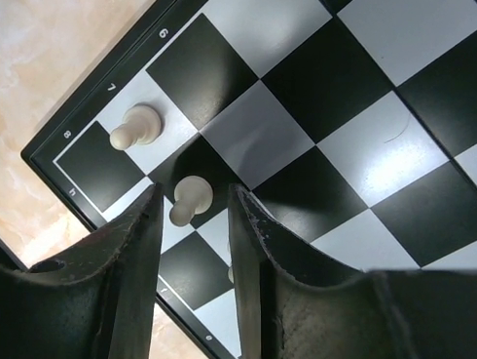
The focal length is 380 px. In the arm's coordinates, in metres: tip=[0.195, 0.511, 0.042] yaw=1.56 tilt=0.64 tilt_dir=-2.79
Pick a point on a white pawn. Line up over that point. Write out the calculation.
White pawn: pixel (141, 127)
Where the gripper would land: (198, 187)
Gap right in the picture ≈ -0.021 m
Gap up in the picture ≈ 0.024 m
Picture right, in the arm's axes = (cos(yaw), sin(yaw)) = (cos(1.56), sin(1.56)) = (0.011, 1.000)
Picture up, in the arm's axes = (-sin(yaw), cos(yaw)) = (-1.000, 0.011)
Move = gap right × picture right + gap up × picture up = -0.021 × (0.011, 1.000) + 0.024 × (-1.000, 0.011) = (-0.024, -0.021) m
Target = tip + move = (0.195, 0.511) + (-0.024, -0.021) = (0.171, 0.490) m
Distance to move = √((-0.024)² + (-0.021)²) = 0.032 m
Lined up before the move (within 0.02 m)? 0.032 ≥ 0.02, so no
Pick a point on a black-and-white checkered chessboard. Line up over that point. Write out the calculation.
Black-and-white checkered chessboard: pixel (338, 80)
Where the gripper would land: (198, 187)
Gap right in the picture ≈ 0.049 m
Gap up in the picture ≈ 0.045 m
Picture right, in the arm's axes = (cos(yaw), sin(yaw)) = (cos(1.56), sin(1.56)) = (0.011, 1.000)
Picture up, in the arm's axes = (-sin(yaw), cos(yaw)) = (-1.000, 0.011)
Move = gap right × picture right + gap up × picture up = 0.049 × (0.011, 1.000) + 0.045 × (-1.000, 0.011) = (-0.044, 0.049) m
Target = tip + move = (0.195, 0.511) + (-0.044, 0.049) = (0.151, 0.560) m
Distance to move = √((-0.044)² + 0.049²) = 0.066 m
Lined up before the move (within 0.02 m)? 0.066 ≥ 0.02, so no
